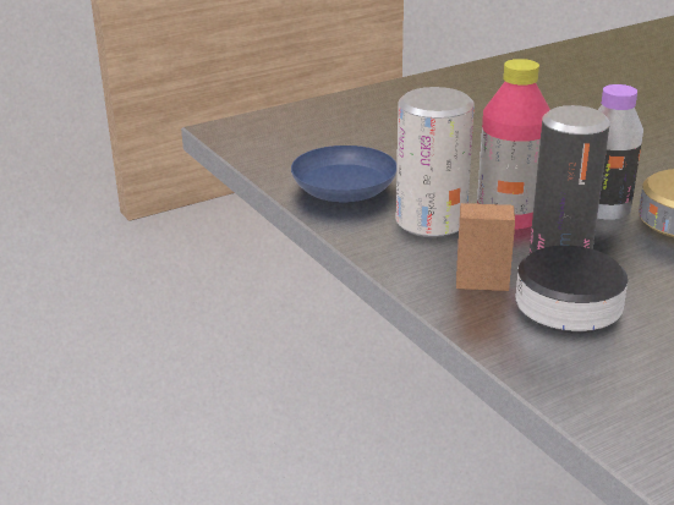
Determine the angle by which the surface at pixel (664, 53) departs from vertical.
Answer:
90°
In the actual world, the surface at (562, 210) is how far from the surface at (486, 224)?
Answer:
69 millimetres
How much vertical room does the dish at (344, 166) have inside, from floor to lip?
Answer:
17 millimetres
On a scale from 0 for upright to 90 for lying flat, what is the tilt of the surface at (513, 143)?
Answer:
0°
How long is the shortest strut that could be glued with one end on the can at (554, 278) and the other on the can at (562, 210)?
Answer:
5 millimetres
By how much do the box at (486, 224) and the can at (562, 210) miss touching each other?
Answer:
28 millimetres
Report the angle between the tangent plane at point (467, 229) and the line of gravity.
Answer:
0°
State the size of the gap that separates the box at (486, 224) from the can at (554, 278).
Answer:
8 millimetres
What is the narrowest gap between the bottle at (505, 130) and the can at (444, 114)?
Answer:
13 millimetres
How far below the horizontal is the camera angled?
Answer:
30°
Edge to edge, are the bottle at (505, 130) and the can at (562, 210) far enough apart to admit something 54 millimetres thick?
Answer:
No
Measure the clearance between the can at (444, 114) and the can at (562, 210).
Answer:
69 millimetres
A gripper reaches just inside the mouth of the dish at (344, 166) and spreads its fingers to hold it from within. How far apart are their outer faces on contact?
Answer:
104 millimetres
